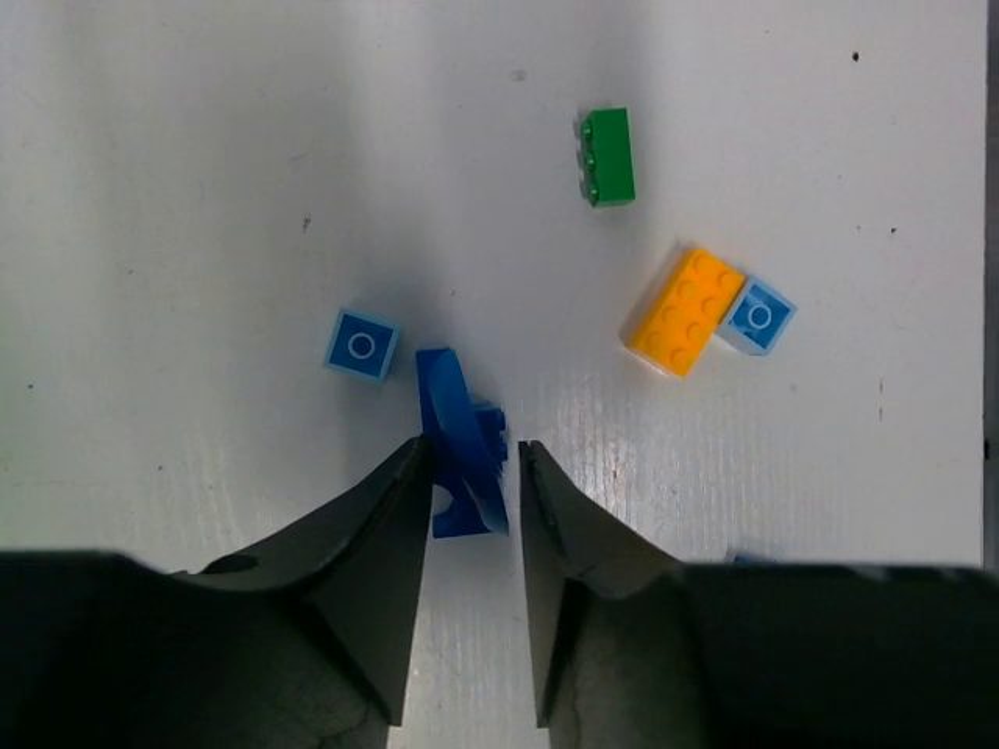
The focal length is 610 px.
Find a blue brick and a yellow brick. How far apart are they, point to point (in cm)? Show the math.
Blue brick: at (362, 344), depth ≈ 15.6 cm
Yellow brick: at (678, 326), depth ≈ 16.3 cm
Gap across the image ≈ 8.3 cm
Depth gap = 16.3 - 15.6 = 0.7 cm
Distance = √(gap across the image² + depth gap²) = √(8.3² + 0.7²) = 8.3 cm
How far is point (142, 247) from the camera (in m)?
0.156
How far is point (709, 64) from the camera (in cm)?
16.6
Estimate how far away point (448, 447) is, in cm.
14.4
